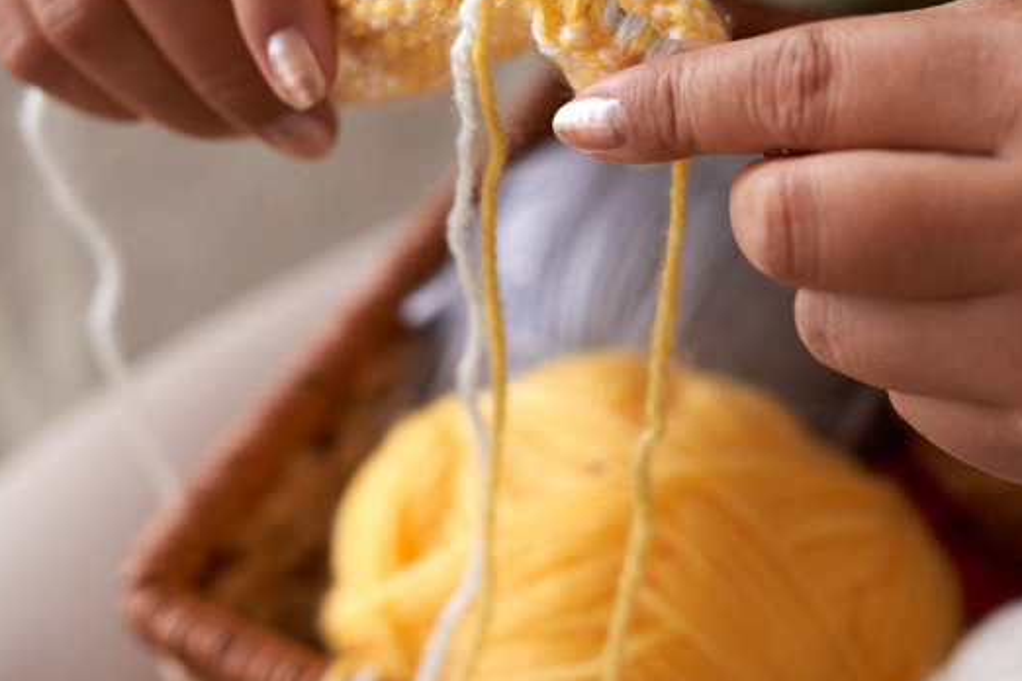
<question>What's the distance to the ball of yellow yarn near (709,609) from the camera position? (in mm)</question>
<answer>about 500 mm</answer>
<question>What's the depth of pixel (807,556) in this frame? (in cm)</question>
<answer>about 51.7 cm</answer>
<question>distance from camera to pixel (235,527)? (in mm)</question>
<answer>about 552 mm</answer>
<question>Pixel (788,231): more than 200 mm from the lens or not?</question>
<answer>yes</answer>
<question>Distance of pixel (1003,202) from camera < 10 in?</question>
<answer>no</answer>
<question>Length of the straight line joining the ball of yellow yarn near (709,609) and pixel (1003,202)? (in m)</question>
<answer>about 0.192 m</answer>
